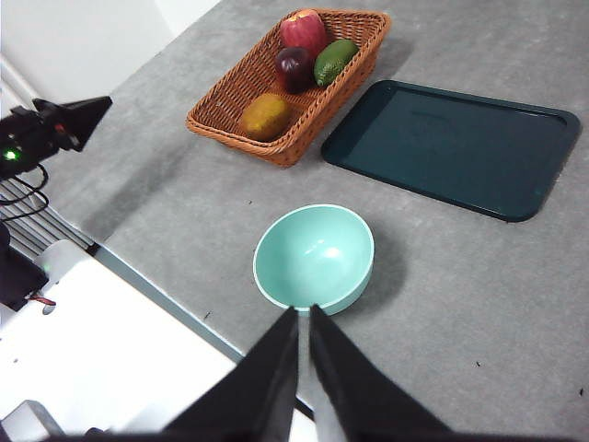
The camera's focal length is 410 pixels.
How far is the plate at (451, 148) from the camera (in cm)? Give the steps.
Actual span ~ 27.3 cm
Edge pixels: (350, 109), (560, 173)
Span in the image = sqrt((560 - 350)**2 + (173 - 109)**2) = 220 px
Depth = focal length * actual span / span in the image = 410 * 27.3 / 220 = 50.9 cm
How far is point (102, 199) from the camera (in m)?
0.63
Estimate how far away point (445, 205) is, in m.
0.45
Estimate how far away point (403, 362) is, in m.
0.37
